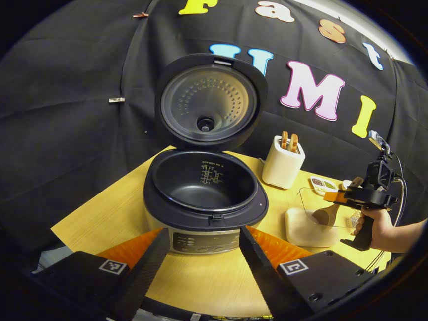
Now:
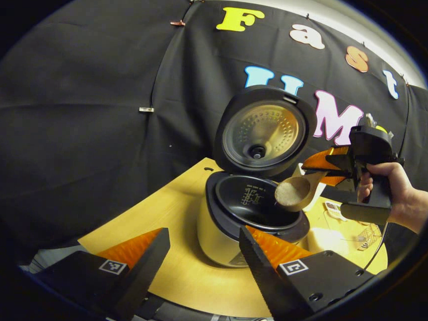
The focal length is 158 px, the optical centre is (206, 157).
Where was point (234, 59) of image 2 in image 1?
[198, 40]
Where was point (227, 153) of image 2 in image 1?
[171, 128]
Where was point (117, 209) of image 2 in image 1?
hidden
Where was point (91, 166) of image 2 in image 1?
[70, 162]
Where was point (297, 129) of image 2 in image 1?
[246, 95]
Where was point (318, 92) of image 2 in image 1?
[291, 63]
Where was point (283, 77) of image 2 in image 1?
[251, 51]
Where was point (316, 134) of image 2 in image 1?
[293, 105]
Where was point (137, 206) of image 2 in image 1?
[102, 192]
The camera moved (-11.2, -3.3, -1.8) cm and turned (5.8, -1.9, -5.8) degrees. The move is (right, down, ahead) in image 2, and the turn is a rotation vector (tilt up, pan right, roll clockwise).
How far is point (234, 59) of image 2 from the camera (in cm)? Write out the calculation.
Same point in image 1: (198, 40)
Lens distortion: too large to triangulate
Estimated depth: about 72.9 cm
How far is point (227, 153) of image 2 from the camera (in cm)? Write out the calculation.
Same point in image 1: (171, 128)
Lens distortion: too large to triangulate
Estimated depth: about 38.7 cm
